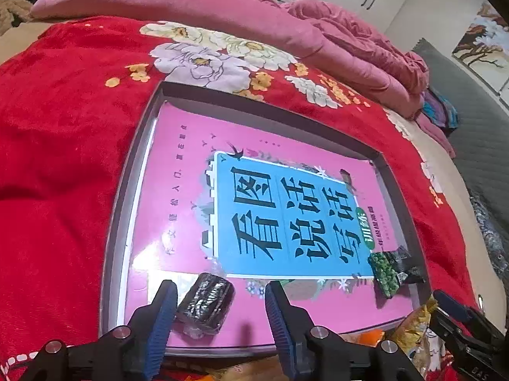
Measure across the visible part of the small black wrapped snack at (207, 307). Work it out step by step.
Actual size ≈ 2.5 cm
Opposite edges: (184, 296), (226, 317)
Size in the image = √((226 - 184)² + (317 - 296)²) = 47 px
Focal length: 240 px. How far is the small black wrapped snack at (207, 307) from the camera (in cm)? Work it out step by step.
Distance = focal length · actual size / size in the image = 240 · 2.5 / 47 = 12.8 cm
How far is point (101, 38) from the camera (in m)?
0.259
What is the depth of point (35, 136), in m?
0.150
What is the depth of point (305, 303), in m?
0.166
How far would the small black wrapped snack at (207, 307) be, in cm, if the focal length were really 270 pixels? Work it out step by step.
Distance = focal length · actual size / size in the image = 270 · 2.5 / 47 = 14.4 cm
